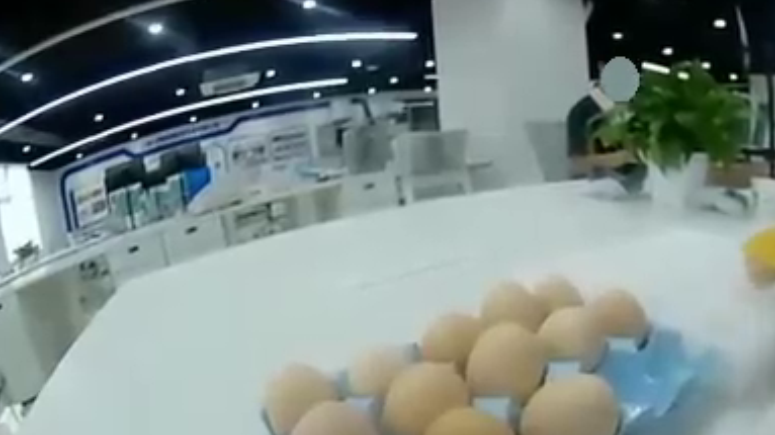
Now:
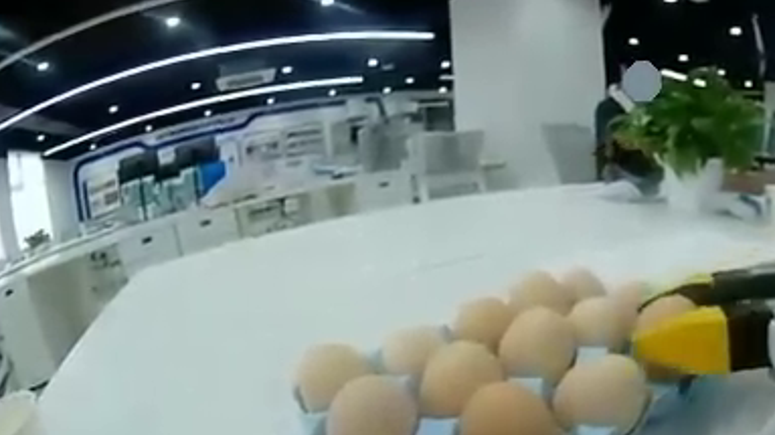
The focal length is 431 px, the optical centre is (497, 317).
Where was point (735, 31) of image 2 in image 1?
[719, 23]
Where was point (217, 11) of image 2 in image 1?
[200, 16]
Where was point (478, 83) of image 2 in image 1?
[462, 82]
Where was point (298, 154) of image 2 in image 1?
[284, 158]
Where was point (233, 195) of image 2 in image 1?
[219, 201]
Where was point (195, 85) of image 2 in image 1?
[179, 92]
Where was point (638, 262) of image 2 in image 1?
[620, 263]
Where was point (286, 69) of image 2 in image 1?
[270, 73]
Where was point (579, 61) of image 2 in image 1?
[562, 57]
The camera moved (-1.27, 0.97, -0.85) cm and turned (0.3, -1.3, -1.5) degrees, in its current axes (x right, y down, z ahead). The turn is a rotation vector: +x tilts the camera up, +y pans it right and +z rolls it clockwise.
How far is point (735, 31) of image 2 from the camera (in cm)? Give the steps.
Match in image 1: (719, 23)
Lens distortion: too large to triangulate
Estimated depth: about 373.1 cm
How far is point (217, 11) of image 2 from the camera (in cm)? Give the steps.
Match in image 1: (200, 16)
Lens distortion: too large to triangulate
Estimated depth: about 284.4 cm
